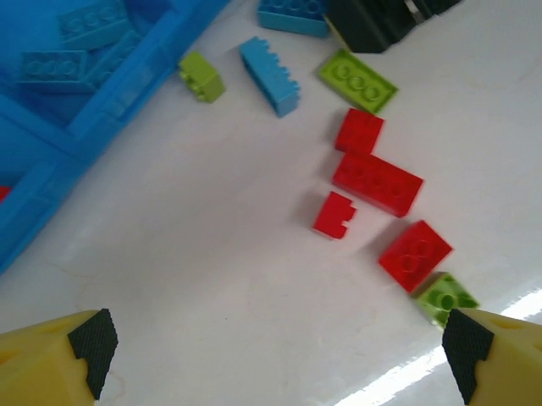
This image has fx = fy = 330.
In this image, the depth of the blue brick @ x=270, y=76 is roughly 27 cm.
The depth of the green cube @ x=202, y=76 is 28 cm.
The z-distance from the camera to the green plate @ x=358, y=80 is 29 cm.
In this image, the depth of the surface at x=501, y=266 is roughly 26 cm.
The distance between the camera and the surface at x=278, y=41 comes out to 31 cm.
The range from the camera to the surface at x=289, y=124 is 30 cm.
